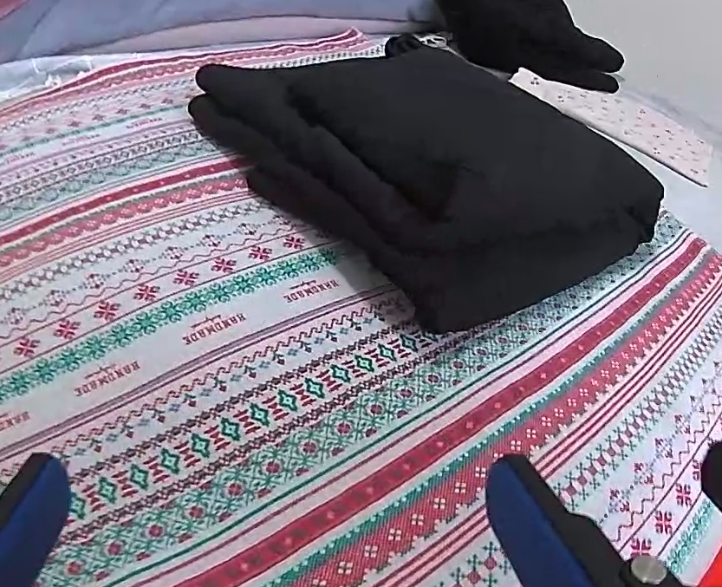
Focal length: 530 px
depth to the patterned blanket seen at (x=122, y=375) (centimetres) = 25.1
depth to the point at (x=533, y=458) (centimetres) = 26.0
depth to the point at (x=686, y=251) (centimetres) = 46.6
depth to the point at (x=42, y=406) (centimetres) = 22.7
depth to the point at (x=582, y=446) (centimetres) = 27.2
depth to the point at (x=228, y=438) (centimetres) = 23.8
